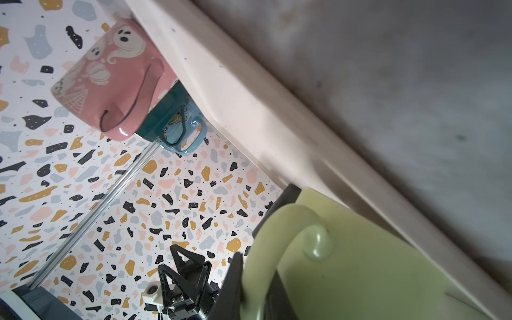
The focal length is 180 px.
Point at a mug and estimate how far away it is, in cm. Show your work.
Location: (121, 78)
Opposite edges: (87, 51), (148, 112)
Size in the image = √((148 − 87)² + (112 − 51)²) = 86 px
True size ≈ 9.3 cm
Depth = focal length × true size ÷ size in the image = 180 × 9.3 ÷ 86 = 19.5 cm
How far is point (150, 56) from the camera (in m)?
0.209
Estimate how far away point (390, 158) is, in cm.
6.6
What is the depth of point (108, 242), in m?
0.795
